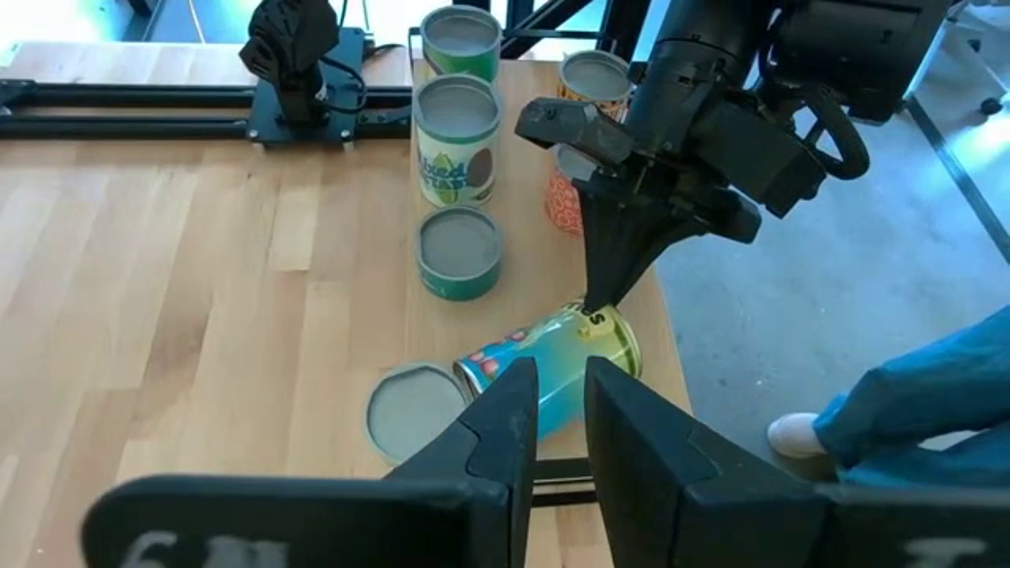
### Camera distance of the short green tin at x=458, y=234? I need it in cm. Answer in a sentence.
The short green tin at x=458, y=234 is at a depth of 38.0 cm.

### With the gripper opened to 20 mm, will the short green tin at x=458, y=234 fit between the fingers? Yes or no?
No

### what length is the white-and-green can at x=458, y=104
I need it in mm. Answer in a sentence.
The longest visible dimension of the white-and-green can at x=458, y=104 is 95 mm.

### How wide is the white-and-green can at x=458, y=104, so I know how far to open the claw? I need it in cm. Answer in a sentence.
The breadth of the white-and-green can at x=458, y=104 is about 5.7 cm.

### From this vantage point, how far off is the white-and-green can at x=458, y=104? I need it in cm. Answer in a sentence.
From where the picture was taken, the white-and-green can at x=458, y=104 is about 37.0 cm away.

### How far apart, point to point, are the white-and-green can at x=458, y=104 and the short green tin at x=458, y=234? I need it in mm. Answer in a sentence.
The estimated distance from the short green tin at x=458, y=234 to the white-and-green can at x=458, y=104 is 94 mm.

